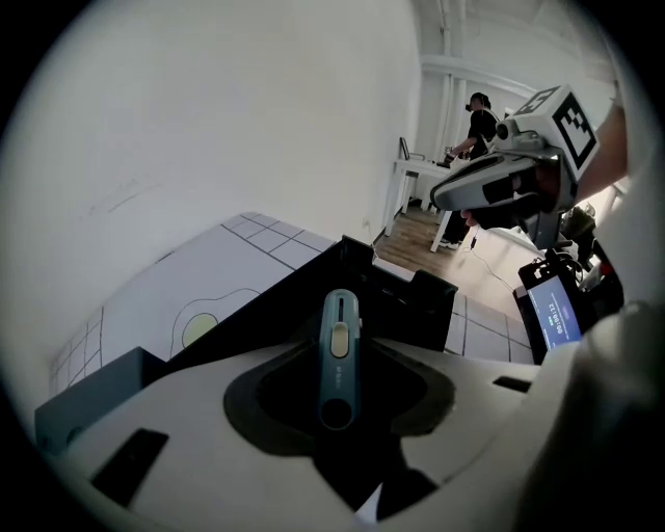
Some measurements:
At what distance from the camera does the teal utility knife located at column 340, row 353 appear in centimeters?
It's about 9.3 centimetres away.
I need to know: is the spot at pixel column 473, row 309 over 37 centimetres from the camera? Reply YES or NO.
NO
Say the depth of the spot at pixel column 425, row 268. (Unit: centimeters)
Maybe 123.2 centimetres.
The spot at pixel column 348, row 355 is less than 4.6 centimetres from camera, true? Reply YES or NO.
NO
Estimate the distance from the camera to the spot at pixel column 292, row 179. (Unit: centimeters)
Its depth is about 41.5 centimetres.
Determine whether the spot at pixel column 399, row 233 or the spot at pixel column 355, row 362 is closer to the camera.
The spot at pixel column 355, row 362, I think.
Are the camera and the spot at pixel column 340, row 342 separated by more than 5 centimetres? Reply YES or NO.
YES
